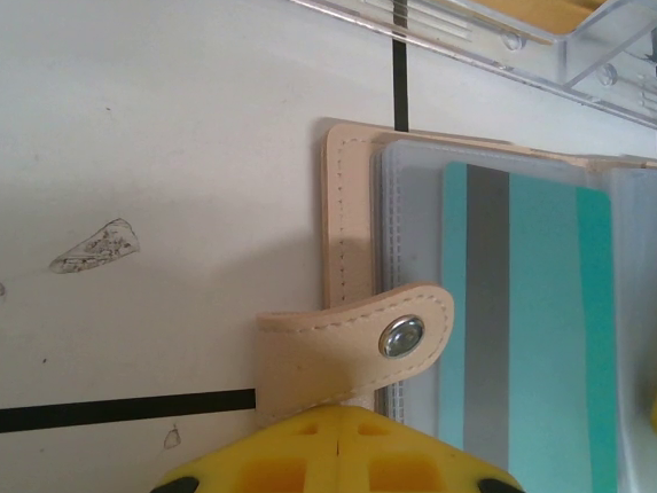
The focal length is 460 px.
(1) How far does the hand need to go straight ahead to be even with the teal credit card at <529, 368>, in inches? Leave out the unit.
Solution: 0.6
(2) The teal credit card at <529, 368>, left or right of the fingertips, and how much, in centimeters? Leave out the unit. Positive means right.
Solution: +4.4
